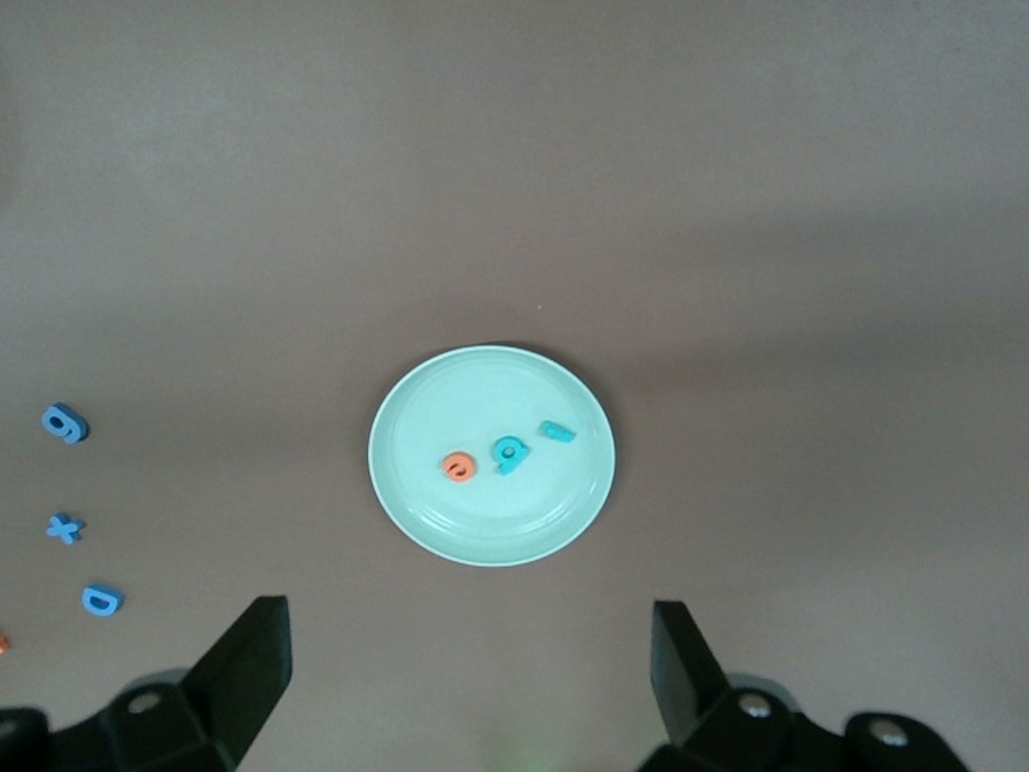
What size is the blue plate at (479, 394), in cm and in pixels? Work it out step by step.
Physical span ≈ 19.9 cm
Edge pixels: (368, 455), (614, 455)
Span in the image = 614 - 368 = 246 px
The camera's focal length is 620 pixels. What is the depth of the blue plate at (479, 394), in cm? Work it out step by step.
Distance = focal length · physical span / span in the image = 620 · 19.9 / 246 = 50.2 cm
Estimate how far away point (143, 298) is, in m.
0.489
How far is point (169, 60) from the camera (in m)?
0.430
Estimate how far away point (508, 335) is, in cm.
49.2
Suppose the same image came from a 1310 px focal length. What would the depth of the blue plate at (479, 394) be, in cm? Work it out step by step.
Distance = focal length · physical span / span in the image = 1310 · 19.9 / 246 = 106.0 cm
